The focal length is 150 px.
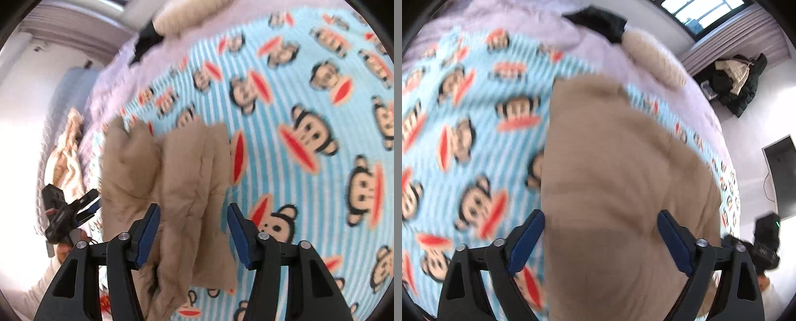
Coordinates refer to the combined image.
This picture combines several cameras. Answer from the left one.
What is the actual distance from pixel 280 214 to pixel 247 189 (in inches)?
2.07

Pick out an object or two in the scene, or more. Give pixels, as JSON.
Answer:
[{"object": "garment", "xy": [182, 188]}]

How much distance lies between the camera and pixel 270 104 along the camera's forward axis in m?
0.178

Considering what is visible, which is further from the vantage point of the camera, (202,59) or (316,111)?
(202,59)

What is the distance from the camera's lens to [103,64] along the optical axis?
1434mm

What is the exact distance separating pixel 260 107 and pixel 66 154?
3.351 ft

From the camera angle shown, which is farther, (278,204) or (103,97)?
(103,97)

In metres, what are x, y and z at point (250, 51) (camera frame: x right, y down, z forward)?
(0.111, -0.225, 0.210)

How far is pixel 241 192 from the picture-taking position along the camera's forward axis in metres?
0.183

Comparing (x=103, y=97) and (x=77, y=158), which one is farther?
(x=103, y=97)

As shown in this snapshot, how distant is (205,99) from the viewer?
25.4 centimetres

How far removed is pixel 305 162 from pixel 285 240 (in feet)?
0.304

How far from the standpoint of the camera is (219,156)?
0.189 metres

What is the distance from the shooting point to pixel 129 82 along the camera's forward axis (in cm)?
61.7

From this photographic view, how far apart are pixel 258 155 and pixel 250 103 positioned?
8.2 cm

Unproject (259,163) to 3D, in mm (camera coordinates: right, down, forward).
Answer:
(83, -7, 176)

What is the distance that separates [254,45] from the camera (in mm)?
207

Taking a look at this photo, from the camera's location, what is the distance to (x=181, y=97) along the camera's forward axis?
29.8cm
